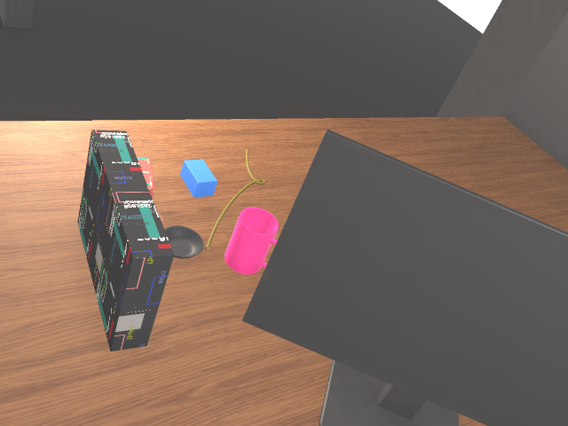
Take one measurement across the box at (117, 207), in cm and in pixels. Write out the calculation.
Real span ≈ 31.2 cm
Endpoints: (98, 130), (150, 334)
Span in the image = √((150 − 98)² + (334 − 130)²) = 211 px
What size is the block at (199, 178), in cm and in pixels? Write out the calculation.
Real span ≈ 8.1 cm
Endpoints: (188, 160), (209, 195)
Span in the image = √((209 − 188)² + (195 − 160)²) = 41 px
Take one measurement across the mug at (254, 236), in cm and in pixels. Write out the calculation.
Real span ≈ 11.8 cm
Endpoints: (241, 272), (265, 209)
Span in the image = √((265 − 241)² + (272 − 209)²) = 67 px
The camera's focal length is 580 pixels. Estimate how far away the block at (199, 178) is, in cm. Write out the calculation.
Distance = focal length × real span / span in the image = 580 × 8.1 / 41 = 114.6 cm
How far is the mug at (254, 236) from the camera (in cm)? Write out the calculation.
Distance = focal length × real span / span in the image = 580 × 11.8 / 67 = 102.1 cm
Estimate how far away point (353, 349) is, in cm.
82.7
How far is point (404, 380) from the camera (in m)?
0.839
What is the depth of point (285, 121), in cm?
149.5
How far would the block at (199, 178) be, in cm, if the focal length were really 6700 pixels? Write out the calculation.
Distance = focal length × real span / span in the image = 6700 × 8.1 / 41 = 1323.7 cm
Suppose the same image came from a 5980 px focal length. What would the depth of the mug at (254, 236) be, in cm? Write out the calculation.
Distance = focal length × real span / span in the image = 5980 × 11.8 / 67 = 1053.2 cm
